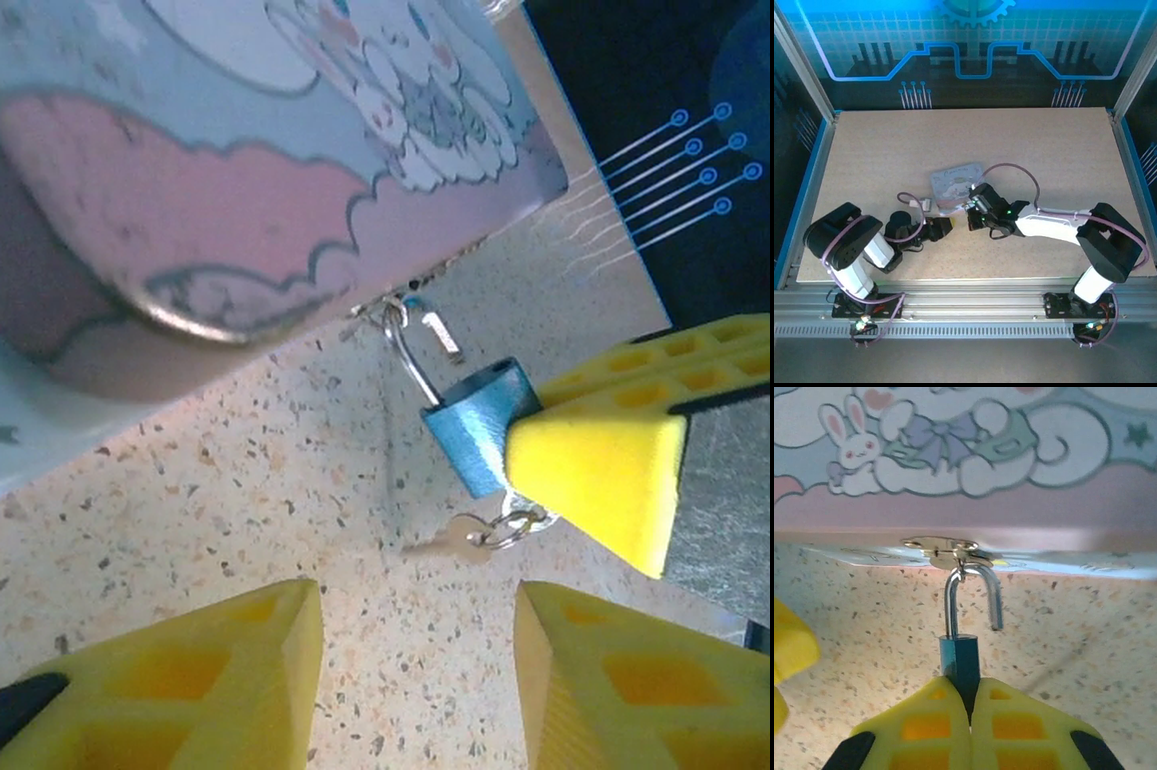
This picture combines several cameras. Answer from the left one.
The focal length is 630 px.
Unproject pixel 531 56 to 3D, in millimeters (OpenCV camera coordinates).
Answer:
(148, -331, 619)

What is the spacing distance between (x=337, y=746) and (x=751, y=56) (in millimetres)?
755

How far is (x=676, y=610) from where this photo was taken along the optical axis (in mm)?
328

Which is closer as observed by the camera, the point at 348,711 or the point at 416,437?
the point at 348,711

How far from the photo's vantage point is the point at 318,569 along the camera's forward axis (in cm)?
15.3

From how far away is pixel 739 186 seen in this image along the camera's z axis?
64.4cm

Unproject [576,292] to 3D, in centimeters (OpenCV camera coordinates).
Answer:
(12.9, -6.2, 41.6)

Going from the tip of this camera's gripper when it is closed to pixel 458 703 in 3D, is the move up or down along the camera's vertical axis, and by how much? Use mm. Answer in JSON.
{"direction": "down", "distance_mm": 54}

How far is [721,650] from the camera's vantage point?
0.223 feet

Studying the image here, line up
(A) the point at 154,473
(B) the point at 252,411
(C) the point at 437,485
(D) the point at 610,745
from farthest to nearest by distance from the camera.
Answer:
1. (C) the point at 437,485
2. (B) the point at 252,411
3. (A) the point at 154,473
4. (D) the point at 610,745

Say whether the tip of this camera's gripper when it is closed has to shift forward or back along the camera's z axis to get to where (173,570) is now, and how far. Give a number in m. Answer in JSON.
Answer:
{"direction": "forward", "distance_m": 0.031}

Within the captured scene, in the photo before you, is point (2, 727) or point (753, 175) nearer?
point (2, 727)

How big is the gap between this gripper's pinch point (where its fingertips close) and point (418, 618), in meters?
0.09

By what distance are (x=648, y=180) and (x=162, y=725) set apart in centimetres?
76.0

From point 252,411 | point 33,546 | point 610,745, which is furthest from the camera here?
point 252,411

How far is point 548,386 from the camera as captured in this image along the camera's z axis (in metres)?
0.15

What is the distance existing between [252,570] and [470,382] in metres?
0.06

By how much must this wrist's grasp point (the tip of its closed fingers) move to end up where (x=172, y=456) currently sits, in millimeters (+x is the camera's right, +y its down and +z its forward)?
(-50, -19, 41)

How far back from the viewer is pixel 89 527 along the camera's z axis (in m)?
0.12

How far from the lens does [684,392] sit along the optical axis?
0.395 ft

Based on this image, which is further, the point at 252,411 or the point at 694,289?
the point at 694,289

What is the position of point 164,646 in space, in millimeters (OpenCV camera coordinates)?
(-25, 30, 72)

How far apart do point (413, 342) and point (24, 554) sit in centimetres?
14.7

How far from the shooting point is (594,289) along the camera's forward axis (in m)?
0.46

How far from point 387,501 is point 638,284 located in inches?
18.98

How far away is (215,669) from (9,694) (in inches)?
0.80

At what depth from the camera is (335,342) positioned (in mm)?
193
